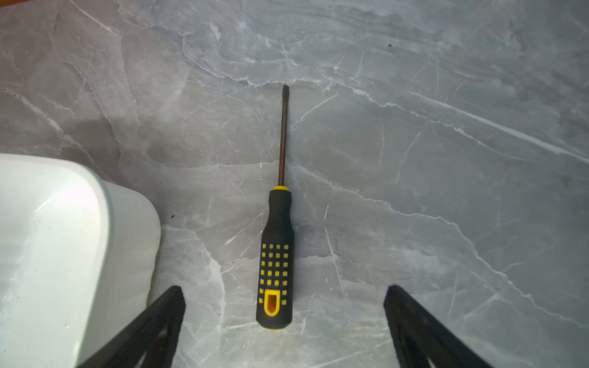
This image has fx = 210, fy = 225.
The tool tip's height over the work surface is 77 millimetres.
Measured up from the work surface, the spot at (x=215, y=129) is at 0 millimetres.
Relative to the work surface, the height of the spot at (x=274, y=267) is 26 millimetres.
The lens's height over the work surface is 180 millimetres.
